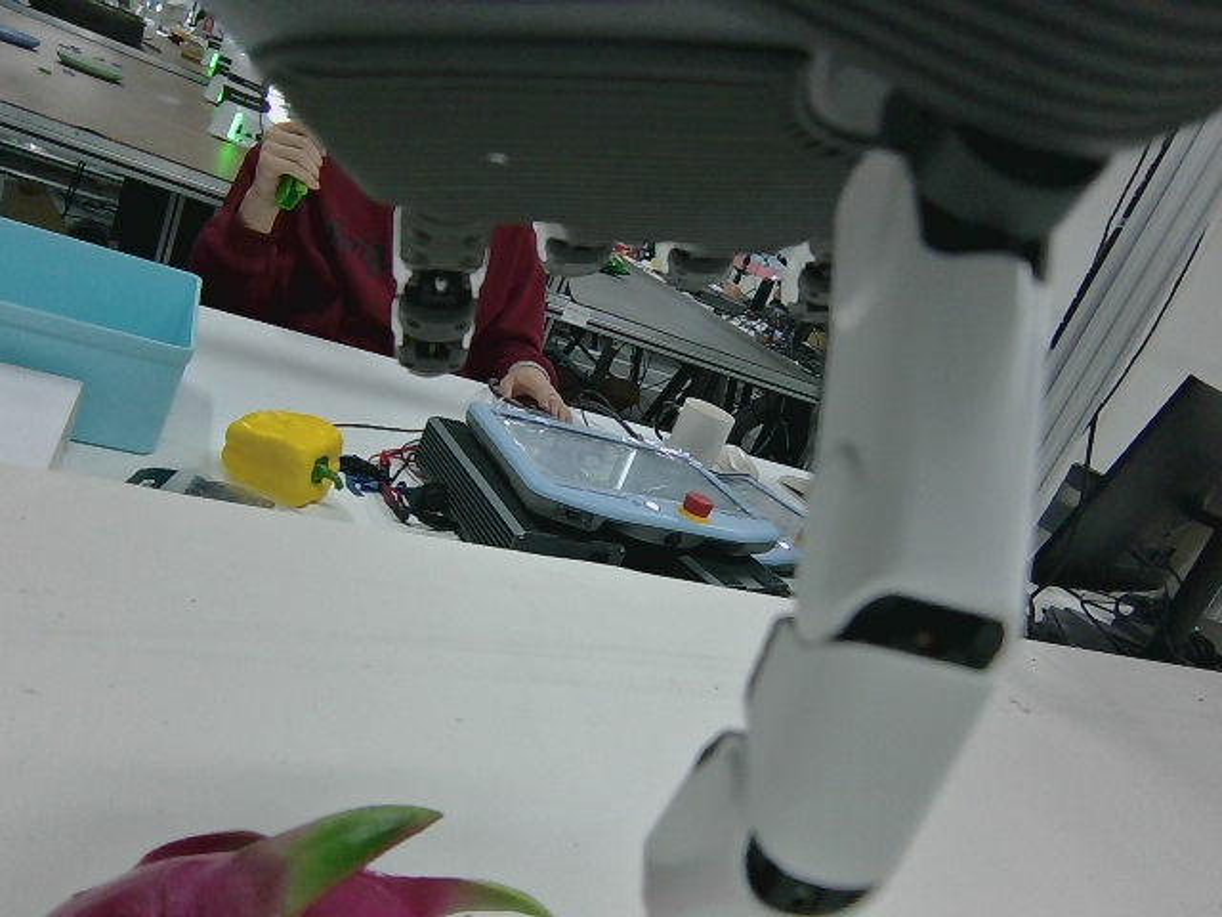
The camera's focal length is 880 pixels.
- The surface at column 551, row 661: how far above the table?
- About 0.0 cm.
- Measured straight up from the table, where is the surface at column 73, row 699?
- About 0.0 cm.
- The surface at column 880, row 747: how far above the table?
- About 24.2 cm.
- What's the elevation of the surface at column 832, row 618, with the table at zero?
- About 25.1 cm.
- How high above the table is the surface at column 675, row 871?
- About 21.3 cm.
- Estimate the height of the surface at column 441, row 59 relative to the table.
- About 28.3 cm.
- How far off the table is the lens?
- About 28.0 cm.
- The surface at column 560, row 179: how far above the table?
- About 27.7 cm.
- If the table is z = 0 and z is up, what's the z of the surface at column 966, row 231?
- About 28.7 cm.
